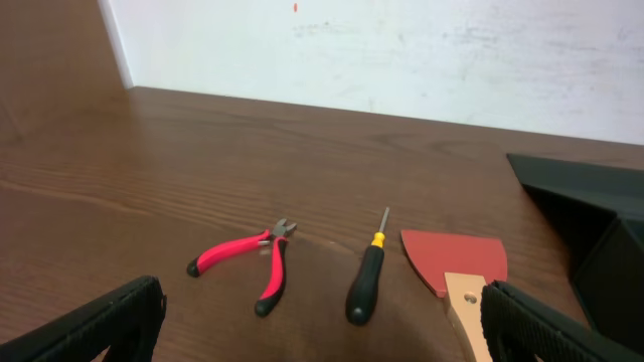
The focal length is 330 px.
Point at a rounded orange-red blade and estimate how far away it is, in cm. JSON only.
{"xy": [441, 252], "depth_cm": 30.5}
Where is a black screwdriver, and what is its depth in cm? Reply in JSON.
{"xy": [363, 292], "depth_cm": 26.4}
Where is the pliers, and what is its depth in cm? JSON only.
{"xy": [235, 246], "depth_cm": 30.9}
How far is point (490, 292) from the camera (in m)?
0.092
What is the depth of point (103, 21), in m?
0.592
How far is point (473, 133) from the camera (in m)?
0.540
